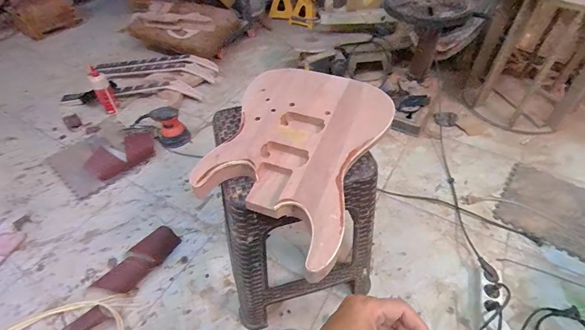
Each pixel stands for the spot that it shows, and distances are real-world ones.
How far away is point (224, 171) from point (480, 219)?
2.864 ft

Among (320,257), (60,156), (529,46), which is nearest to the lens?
(320,257)

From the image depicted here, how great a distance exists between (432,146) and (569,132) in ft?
1.764

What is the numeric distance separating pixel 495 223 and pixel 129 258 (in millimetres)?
1096

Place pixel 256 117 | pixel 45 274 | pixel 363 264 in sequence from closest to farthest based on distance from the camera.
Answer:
1. pixel 256 117
2. pixel 363 264
3. pixel 45 274

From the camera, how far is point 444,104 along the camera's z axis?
4.469ft

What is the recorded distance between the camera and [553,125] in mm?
1289

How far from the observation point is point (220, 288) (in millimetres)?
928

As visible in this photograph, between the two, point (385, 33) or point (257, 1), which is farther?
point (257, 1)

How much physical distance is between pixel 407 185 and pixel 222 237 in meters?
0.650

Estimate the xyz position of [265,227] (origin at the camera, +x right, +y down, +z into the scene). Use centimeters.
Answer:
(-4.9, 11.4, 59.5)

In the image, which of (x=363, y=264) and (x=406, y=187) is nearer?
(x=363, y=264)

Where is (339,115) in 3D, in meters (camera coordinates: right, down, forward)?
(0.089, -0.093, 0.619)

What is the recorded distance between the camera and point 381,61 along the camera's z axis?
5.009ft

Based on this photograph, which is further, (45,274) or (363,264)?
(45,274)

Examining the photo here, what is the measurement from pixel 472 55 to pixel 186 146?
126.8cm

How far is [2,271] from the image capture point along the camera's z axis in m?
0.967

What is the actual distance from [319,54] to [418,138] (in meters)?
0.560

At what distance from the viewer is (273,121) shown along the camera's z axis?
62.1cm

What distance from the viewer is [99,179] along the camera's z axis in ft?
3.912

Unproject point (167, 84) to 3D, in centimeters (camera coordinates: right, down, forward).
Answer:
(-58.3, -37.5, 152.8)

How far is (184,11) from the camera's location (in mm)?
1637

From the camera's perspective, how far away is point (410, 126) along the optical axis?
1307 mm
